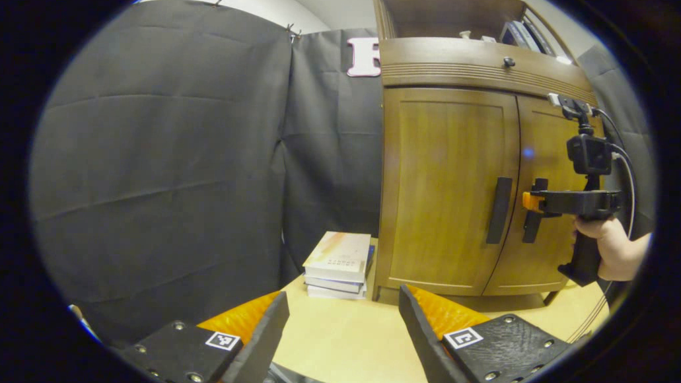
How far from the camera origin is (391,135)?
0.464 meters

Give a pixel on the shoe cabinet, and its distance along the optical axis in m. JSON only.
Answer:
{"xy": [448, 186], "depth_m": 0.442}

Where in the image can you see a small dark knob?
(508, 63)

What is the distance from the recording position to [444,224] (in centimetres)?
46.7

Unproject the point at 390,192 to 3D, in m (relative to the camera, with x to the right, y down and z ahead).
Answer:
(0.120, 0.003, 0.502)

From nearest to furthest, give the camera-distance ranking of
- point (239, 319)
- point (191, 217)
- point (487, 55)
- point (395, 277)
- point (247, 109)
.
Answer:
point (239, 319)
point (487, 55)
point (395, 277)
point (191, 217)
point (247, 109)

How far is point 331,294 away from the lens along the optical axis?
2.018 feet

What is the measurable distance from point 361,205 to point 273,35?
1305mm

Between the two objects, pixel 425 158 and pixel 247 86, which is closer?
pixel 425 158

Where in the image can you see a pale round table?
(342, 350)

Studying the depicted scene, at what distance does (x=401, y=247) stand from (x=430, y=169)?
242 millimetres

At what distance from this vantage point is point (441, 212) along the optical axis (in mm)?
463

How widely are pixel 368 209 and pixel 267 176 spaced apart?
569mm

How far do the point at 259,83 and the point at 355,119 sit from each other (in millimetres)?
560

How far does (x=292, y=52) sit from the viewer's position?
1030 millimetres

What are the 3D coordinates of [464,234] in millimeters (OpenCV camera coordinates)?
(306, 122, 450)

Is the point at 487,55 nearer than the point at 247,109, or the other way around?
the point at 487,55

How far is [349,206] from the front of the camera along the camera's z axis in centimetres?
114.9

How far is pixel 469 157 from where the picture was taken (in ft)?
1.329

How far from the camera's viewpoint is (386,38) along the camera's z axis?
1.334ft
